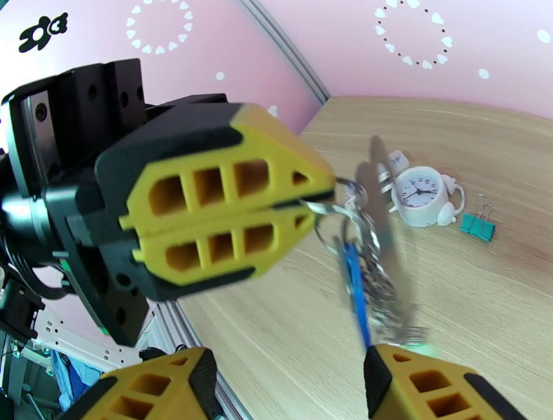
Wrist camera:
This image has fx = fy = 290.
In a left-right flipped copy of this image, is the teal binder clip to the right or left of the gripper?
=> left
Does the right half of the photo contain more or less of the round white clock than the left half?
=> more
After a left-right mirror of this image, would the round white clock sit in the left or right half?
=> left
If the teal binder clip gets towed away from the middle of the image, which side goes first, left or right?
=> right
